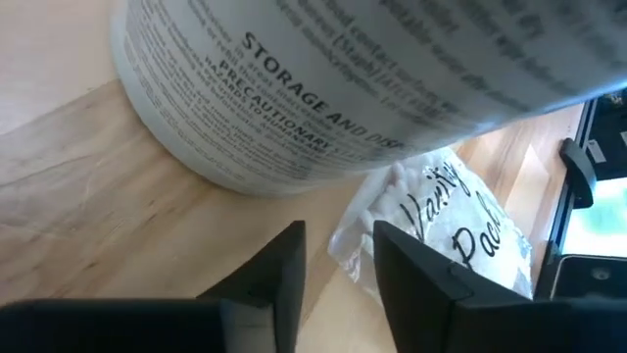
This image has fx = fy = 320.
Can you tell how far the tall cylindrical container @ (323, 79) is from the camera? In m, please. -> 0.056 meters
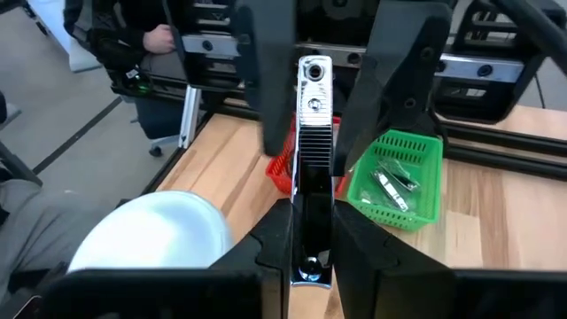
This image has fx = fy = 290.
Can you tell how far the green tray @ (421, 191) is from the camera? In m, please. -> 0.436 meters
